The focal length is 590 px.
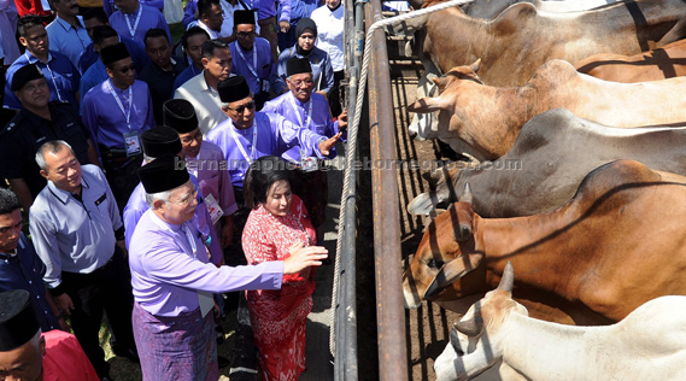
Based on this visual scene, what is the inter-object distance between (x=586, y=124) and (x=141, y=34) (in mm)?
4452

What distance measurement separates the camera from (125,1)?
19.1ft

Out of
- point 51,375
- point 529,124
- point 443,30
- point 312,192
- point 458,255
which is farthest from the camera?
point 443,30

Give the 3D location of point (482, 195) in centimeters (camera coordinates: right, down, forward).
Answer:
(86, 3, 364)

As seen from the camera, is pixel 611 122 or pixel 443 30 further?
pixel 443 30

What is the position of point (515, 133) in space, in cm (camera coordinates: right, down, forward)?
(117, -39, 400)

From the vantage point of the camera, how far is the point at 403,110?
6.39 m

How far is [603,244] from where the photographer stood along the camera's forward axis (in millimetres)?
2769

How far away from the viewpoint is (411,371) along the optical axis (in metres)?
3.50

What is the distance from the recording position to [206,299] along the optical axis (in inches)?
123

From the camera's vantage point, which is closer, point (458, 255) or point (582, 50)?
point (458, 255)

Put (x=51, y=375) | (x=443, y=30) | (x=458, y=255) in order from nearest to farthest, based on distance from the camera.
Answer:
(x=51, y=375)
(x=458, y=255)
(x=443, y=30)

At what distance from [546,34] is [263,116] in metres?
2.41

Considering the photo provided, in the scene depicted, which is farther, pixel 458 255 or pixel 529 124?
pixel 529 124

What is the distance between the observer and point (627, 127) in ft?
11.5

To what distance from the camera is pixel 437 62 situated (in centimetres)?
581

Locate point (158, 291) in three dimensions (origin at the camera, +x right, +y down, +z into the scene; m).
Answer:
(-0.89, 0.49, 2.88)

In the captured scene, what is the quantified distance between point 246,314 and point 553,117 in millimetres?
2398

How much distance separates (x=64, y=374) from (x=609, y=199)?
254 cm

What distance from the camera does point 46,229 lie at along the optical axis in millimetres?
3289

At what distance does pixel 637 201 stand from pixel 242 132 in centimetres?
244

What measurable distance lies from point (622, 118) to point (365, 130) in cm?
249

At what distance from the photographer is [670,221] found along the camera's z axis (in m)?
2.59
